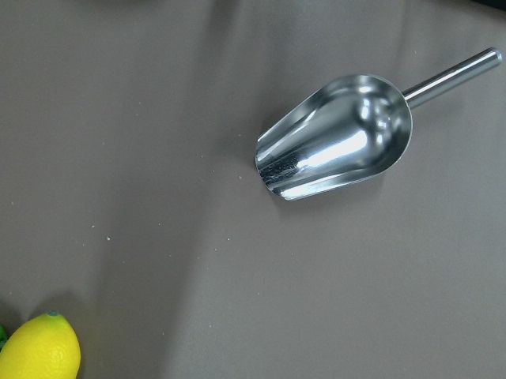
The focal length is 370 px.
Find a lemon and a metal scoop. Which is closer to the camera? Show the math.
Lemon: pixel (43, 350), depth ≈ 31.0 cm
Metal scoop: pixel (349, 132), depth ≈ 35.5 cm
Compare the depths: 31.0 < 35.5
Closer: lemon
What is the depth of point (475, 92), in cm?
38.0
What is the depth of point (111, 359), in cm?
35.8
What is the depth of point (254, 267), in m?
0.366
